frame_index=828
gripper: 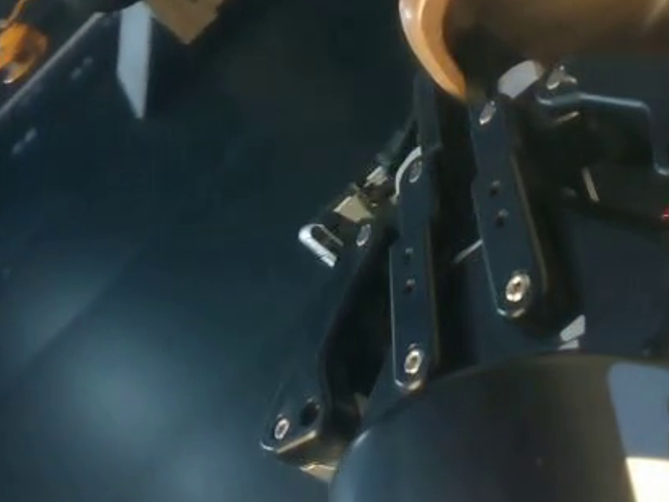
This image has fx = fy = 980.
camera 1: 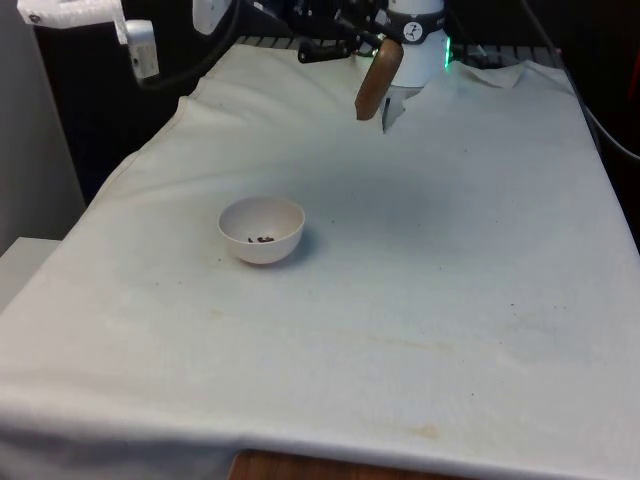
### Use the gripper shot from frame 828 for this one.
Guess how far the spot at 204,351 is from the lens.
2.35 m

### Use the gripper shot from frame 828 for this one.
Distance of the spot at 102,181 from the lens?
3.52 m

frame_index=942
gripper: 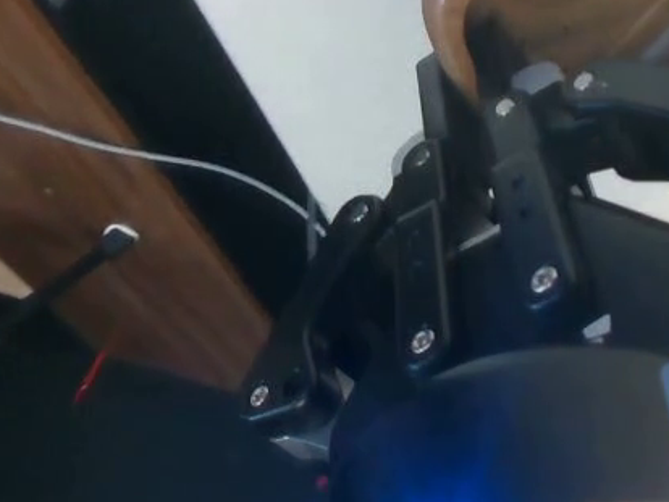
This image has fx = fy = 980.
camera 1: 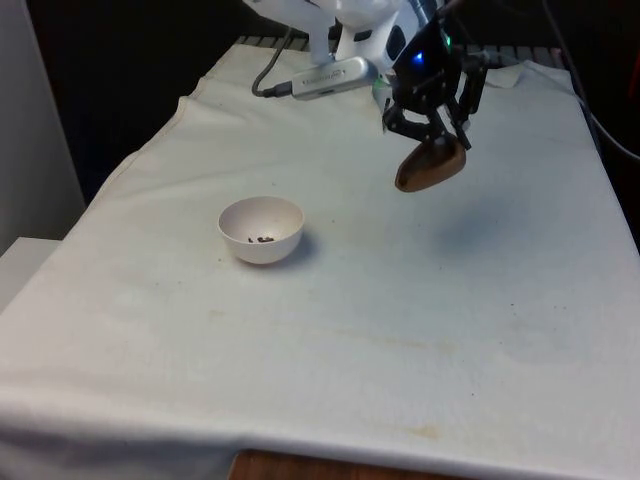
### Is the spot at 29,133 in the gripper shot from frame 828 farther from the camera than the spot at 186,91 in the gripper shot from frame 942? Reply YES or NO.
YES

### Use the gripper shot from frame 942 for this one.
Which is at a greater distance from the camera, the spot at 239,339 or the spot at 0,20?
The spot at 239,339

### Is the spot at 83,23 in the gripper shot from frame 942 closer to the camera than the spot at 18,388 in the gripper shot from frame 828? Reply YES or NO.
YES

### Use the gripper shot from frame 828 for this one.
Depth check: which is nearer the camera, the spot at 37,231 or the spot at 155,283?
The spot at 155,283

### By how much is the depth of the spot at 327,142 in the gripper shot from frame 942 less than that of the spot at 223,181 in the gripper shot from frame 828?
2.22 m

